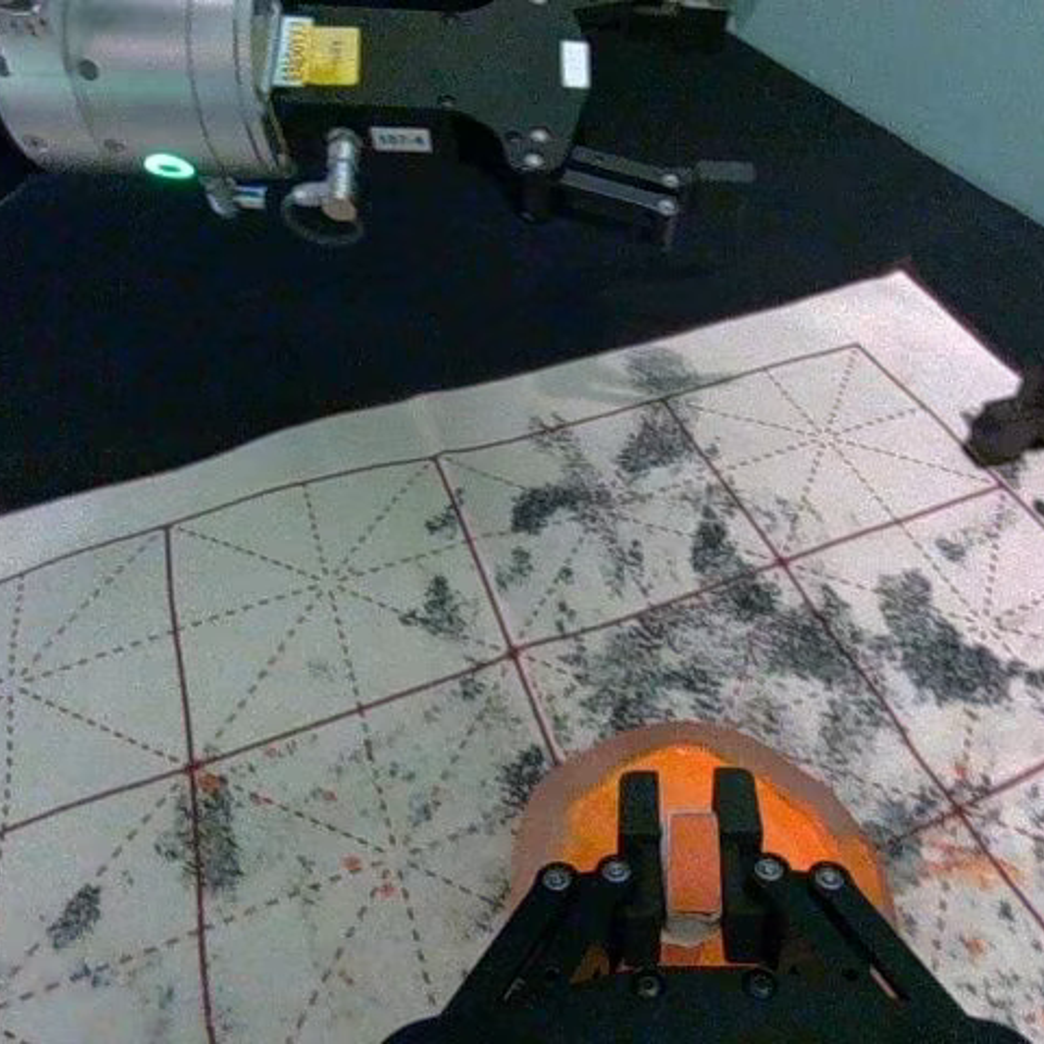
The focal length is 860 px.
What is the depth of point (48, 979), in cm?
21.0
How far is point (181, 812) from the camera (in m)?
0.239
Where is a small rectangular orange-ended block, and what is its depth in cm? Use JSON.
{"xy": [690, 838], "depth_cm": 14.4}
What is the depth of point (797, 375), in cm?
37.4
